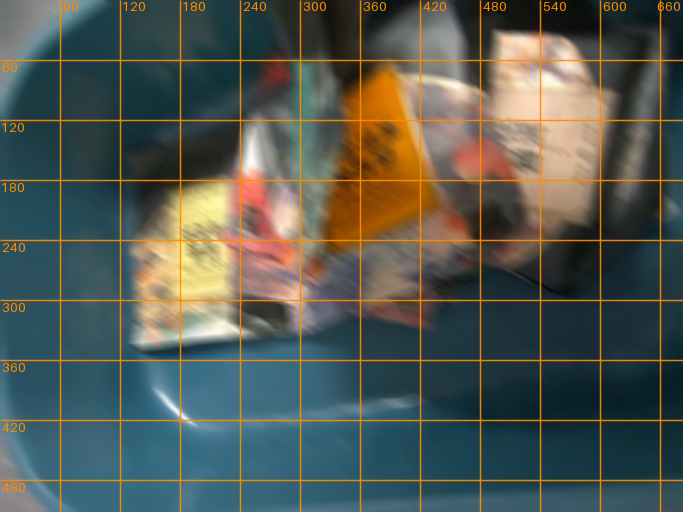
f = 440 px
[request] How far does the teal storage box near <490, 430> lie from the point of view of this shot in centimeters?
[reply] Looks like 12.1 cm.
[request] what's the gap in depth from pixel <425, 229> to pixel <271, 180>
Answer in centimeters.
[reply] 2.9 cm, approximately.
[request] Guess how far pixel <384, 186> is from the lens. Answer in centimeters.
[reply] It's roughly 13.4 cm from the lens.
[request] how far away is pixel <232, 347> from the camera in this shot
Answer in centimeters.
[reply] Around 18.7 cm.
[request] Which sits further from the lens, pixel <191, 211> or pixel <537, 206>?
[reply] The farther one is pixel <191, 211>.
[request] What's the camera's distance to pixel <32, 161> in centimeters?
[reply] The camera is 18.0 cm from pixel <32, 161>.
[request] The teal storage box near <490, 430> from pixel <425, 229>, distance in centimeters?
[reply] roughly 5.7 cm
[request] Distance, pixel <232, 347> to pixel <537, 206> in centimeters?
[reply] Around 13.0 cm.
